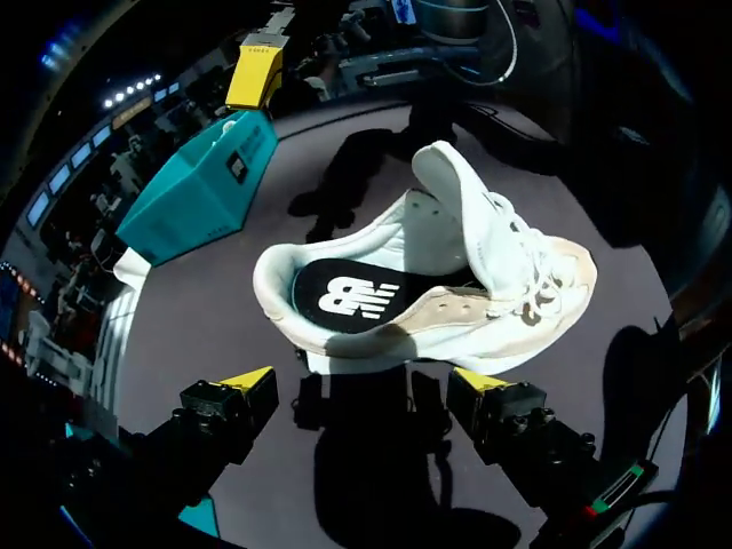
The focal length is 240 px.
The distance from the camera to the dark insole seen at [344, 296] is 17 centimeters.
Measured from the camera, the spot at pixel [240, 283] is 30 centimeters away.
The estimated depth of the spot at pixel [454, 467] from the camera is 14 centimeters.
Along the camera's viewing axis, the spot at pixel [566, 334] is 17 centimeters out.
